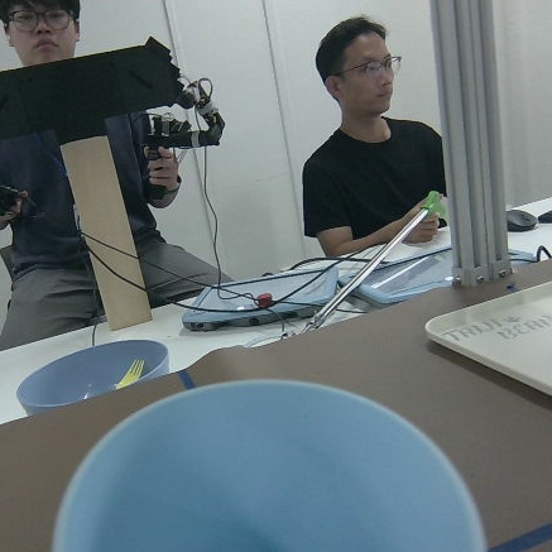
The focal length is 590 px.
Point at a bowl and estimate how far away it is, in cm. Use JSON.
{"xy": [87, 373], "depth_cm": 82.9}
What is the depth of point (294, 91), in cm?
261.9
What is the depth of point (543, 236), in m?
1.252
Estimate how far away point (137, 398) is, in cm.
62.6
